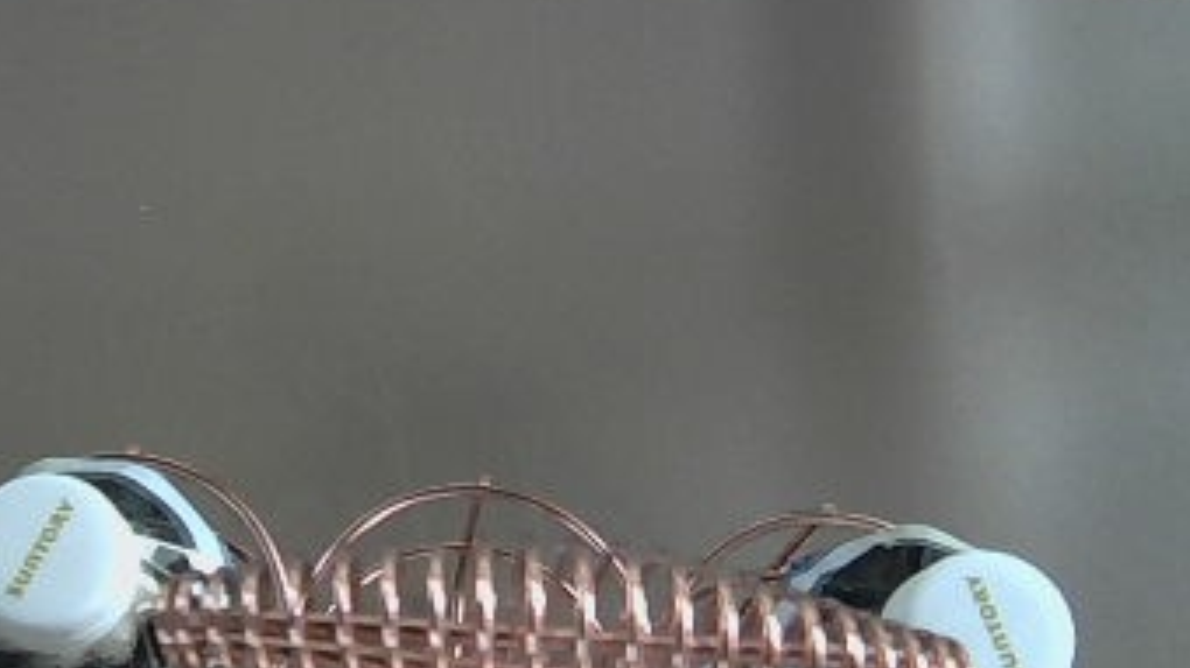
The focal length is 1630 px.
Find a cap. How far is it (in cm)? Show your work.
Pixel: (50, 547)
Edges: (50, 473), (50, 659)
Apparent size = 659 - 473 = 186 px
Real size ~ 3.4 cm
Depth = focal length * real size / apparent size = 1630 * 3.4 / 186 = 29.8 cm
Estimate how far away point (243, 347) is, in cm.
53.7
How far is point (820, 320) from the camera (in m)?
0.543
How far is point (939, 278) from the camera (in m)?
0.548
